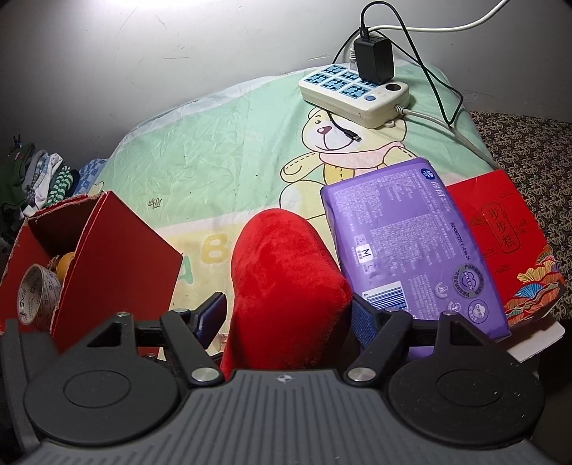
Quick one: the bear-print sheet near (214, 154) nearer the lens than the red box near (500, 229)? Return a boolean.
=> false
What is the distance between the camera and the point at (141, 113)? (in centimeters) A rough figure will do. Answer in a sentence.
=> The point at (141, 113) sits 56 cm from the camera.
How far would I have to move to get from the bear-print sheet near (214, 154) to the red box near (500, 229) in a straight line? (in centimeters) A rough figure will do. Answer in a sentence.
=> The actual distance between the bear-print sheet near (214, 154) and the red box near (500, 229) is close to 37 cm.
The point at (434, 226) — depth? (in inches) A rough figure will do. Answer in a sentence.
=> The distance between the lens and the point at (434, 226) is 6 in.
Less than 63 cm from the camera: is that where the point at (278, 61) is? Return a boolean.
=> true
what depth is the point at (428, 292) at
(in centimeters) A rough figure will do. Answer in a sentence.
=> The distance from the camera to the point at (428, 292) is 13 cm.
